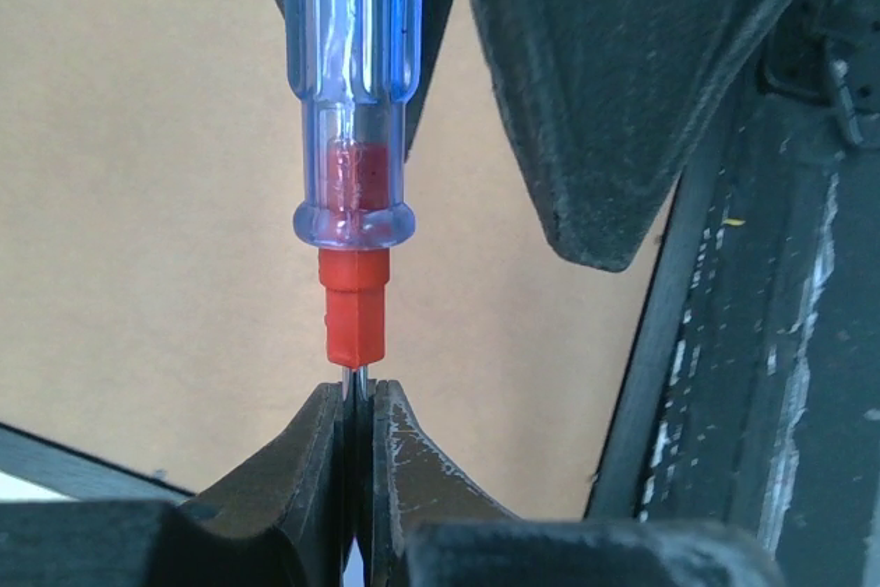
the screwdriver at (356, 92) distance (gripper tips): 7.8 cm
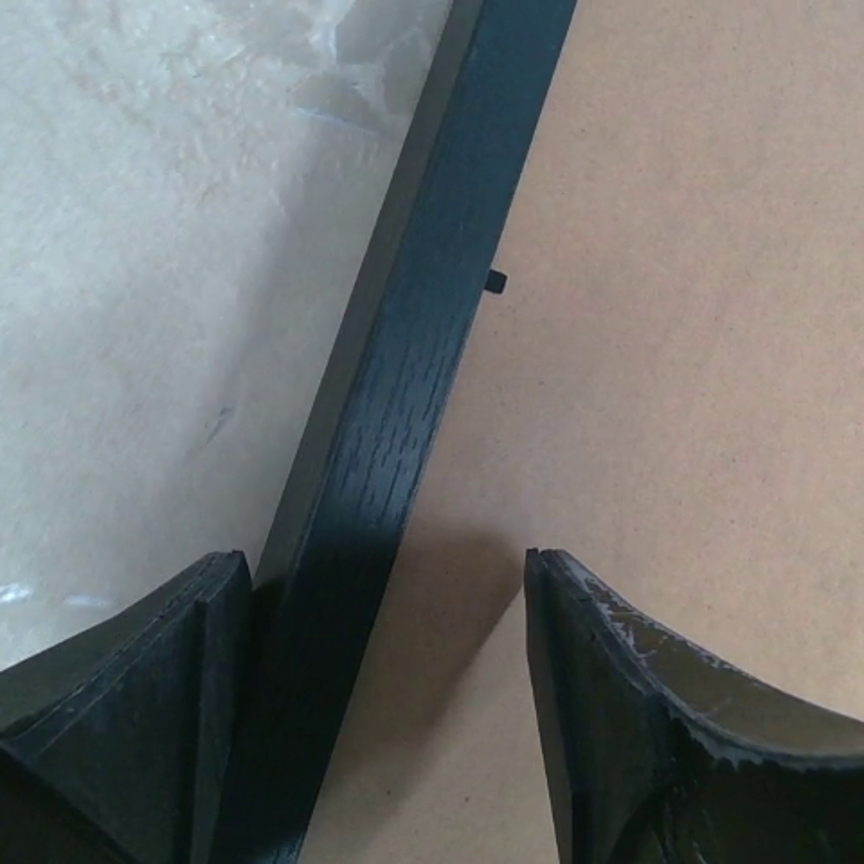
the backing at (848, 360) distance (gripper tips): 13.0 cm
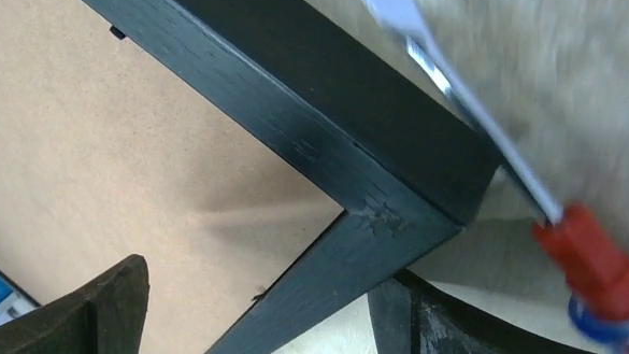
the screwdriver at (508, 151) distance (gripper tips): 8.0 cm
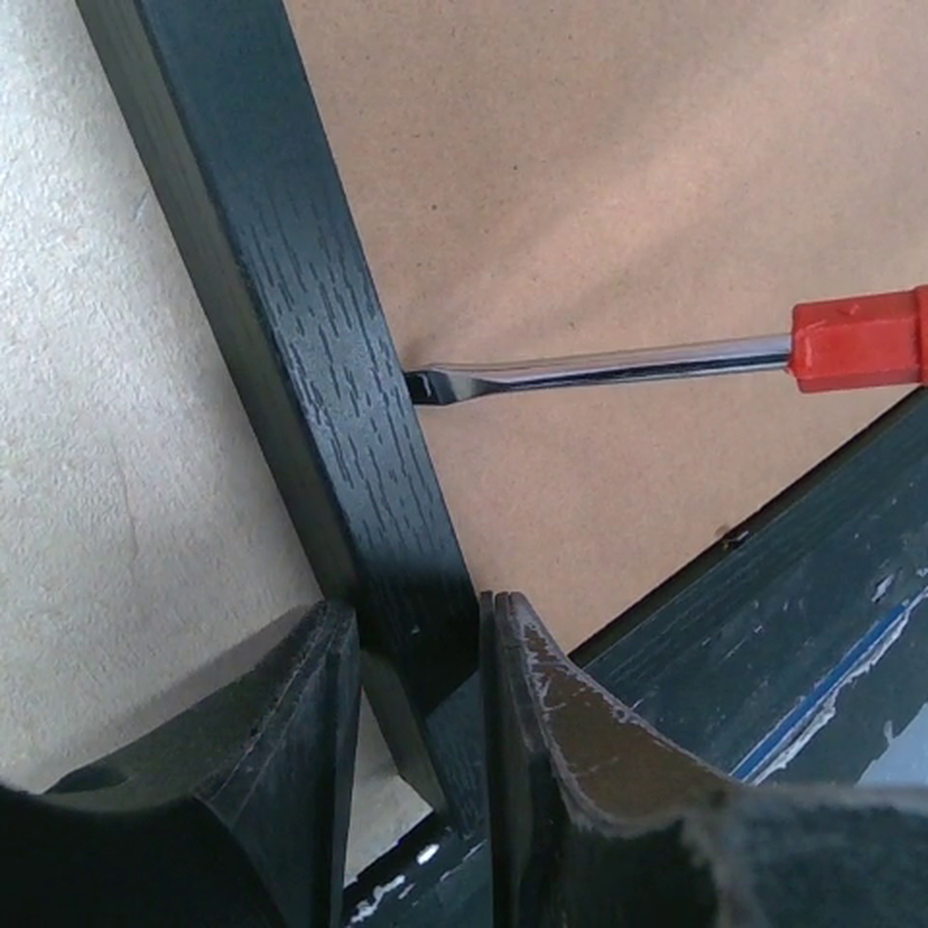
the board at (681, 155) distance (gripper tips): 9.9 cm
